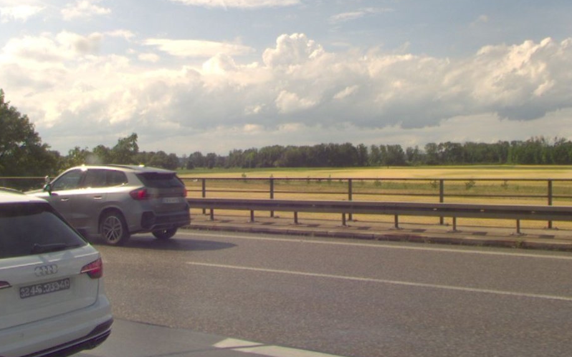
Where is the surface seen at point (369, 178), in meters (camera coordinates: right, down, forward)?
(2.13, 0.00, 15.99)

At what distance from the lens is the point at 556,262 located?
10602 millimetres

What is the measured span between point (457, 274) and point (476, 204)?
19.0 ft

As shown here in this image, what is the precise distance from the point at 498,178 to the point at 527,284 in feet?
21.4

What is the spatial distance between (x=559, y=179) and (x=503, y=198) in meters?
1.20

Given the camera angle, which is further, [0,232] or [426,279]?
[426,279]

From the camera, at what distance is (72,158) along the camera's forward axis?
3275 centimetres

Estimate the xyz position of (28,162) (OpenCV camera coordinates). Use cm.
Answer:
(-1530, -91, 3515)

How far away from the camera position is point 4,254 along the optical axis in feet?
12.7

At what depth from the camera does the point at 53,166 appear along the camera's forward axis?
122ft

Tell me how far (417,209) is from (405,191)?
1333 mm

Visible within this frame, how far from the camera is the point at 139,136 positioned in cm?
3380

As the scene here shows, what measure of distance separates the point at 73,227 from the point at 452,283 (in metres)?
5.68

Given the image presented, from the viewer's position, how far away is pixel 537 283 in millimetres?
8507

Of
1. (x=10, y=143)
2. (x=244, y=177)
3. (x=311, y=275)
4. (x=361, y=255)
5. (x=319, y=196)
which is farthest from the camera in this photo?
(x=10, y=143)

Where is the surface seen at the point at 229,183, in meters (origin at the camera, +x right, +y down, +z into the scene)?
(-1.66, 0.14, 17.78)

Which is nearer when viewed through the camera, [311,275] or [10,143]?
[311,275]

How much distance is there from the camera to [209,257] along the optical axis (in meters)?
10.8

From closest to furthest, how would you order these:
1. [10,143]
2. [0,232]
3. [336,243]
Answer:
[0,232]
[336,243]
[10,143]

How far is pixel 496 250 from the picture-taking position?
1189 centimetres

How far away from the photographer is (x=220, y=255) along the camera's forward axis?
11.0 metres

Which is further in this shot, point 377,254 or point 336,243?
point 336,243

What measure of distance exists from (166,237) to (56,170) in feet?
72.7
